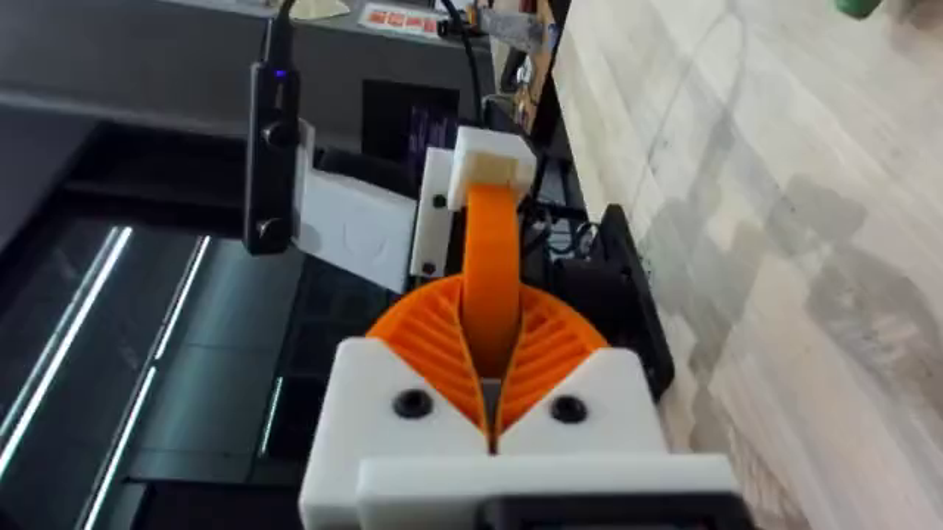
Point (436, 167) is 19 centimeters above the table.
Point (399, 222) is 20 centimeters above the table.
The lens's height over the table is 20 centimeters.
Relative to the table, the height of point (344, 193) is 24 centimeters.
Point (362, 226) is 23 centimeters above the table.
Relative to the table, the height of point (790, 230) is 0 centimeters.
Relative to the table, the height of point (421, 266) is 19 centimeters.
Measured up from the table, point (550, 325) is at 16 centimeters.
